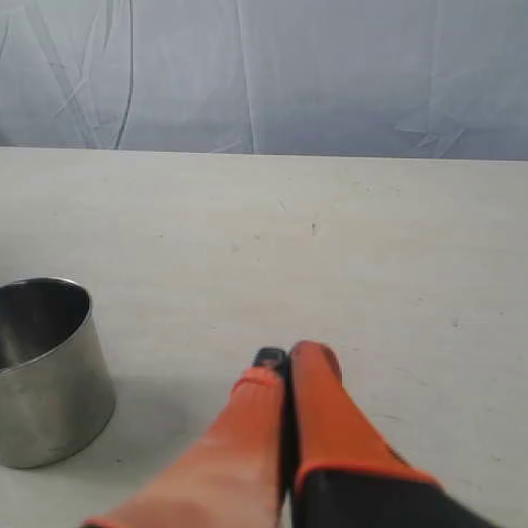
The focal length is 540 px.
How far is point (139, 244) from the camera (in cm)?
52.5
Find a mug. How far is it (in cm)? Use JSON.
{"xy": [25, 369], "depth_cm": 27.8}
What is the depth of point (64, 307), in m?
0.345
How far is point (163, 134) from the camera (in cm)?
81.4
